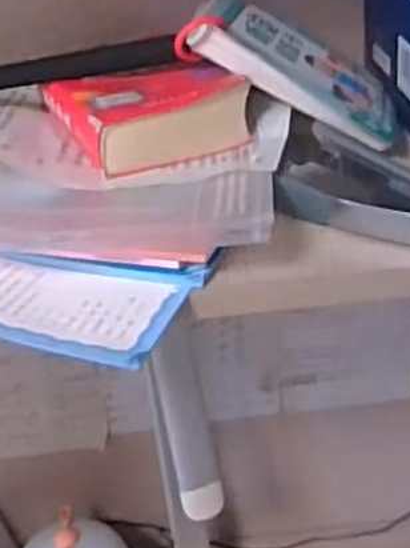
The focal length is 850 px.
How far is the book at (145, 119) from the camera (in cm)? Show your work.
Edge pixels: (50, 111), (249, 84)
Real size ≈ 12.4 cm
Apparent size = √((249 - 50)² + (111 - 84)²) = 201 px
Distance from the camera = focal length · real size / apparent size = 850 · 12.4 / 201 = 52.4 cm
